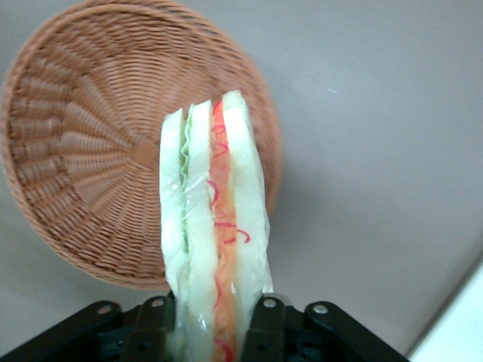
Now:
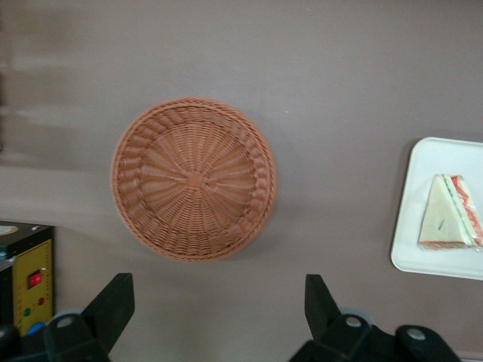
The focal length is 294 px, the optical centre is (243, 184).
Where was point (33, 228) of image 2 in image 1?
out of view
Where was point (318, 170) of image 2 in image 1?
[347, 202]
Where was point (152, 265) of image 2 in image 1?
[52, 255]
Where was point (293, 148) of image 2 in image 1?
[319, 154]
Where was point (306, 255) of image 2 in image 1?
hidden
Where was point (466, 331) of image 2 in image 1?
out of view
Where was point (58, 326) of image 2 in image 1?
on the gripper
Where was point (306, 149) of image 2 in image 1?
[340, 163]
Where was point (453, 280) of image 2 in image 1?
out of view
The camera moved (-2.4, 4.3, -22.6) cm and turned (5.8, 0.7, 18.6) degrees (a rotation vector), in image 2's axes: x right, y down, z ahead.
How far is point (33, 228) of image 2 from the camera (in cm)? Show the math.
In image 1: out of view, so can't triangulate
Depth ≈ 54.9 cm
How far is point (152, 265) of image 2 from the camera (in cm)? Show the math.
In image 1: (52, 255)
Lens distortion: small
With the camera's turn undone = (52, 255) rotated by (-5.8, -0.7, -18.6) degrees = (78, 349)
Parallax in y = 349 − 265 = 84 px
Pixels from centre = 349 − 184 = 165 px
Depth = (focal length × move down − pixels from centre × move ahead) / parallax = (294 × 4.3 − 165 × (-22.6)) / 84 = (1264.2 − (-3729)) / 84 = 4993.2 / 84 = 59.4 cm
